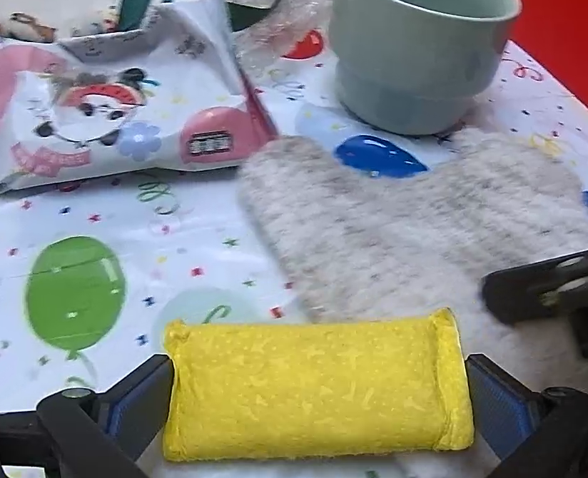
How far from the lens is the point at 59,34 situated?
0.265 meters

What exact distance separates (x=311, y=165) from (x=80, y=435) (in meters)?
0.149

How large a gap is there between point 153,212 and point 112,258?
2.7cm

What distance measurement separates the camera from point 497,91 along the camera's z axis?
299 millimetres

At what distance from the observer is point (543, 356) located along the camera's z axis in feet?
0.518

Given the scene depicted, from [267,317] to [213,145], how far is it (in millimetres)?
75

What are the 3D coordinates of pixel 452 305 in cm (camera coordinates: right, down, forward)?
(5.4, 2.3, 17.5)

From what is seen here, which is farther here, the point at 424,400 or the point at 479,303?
the point at 479,303

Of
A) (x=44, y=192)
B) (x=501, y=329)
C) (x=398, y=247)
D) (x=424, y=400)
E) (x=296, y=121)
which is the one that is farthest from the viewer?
(x=296, y=121)

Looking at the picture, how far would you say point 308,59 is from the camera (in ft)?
0.971

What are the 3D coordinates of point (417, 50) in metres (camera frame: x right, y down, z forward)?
(0.051, -0.080, 0.211)

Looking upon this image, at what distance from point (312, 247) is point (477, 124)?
140 mm

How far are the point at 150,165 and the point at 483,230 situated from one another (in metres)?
0.132

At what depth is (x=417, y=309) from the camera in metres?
0.175

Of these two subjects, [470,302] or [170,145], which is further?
[170,145]

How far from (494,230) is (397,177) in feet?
0.216

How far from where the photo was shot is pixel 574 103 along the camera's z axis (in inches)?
12.05

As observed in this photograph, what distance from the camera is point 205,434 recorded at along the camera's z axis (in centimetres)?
13.8

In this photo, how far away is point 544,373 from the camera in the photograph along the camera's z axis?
157 millimetres

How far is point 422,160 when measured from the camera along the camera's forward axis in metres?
0.246

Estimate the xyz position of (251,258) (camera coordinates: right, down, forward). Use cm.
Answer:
(-1.6, 0.7, 20.3)

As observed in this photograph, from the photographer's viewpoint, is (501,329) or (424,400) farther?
(501,329)

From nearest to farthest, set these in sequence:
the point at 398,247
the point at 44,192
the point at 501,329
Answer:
1. the point at 501,329
2. the point at 398,247
3. the point at 44,192
